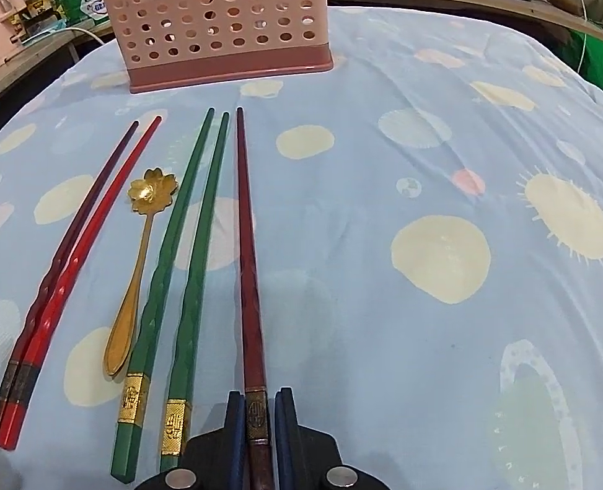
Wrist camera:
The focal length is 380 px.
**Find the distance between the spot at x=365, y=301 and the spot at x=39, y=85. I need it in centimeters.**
It's about 73 cm.

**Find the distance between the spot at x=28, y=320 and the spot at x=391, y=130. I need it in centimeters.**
It's about 22 cm.

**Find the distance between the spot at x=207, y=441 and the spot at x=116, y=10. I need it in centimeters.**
It's about 33 cm.

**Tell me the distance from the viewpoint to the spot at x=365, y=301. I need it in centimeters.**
The depth is 14 cm.

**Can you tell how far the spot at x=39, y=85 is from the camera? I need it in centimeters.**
The depth is 55 cm.

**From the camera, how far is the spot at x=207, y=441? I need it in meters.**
Close to 0.08 m.

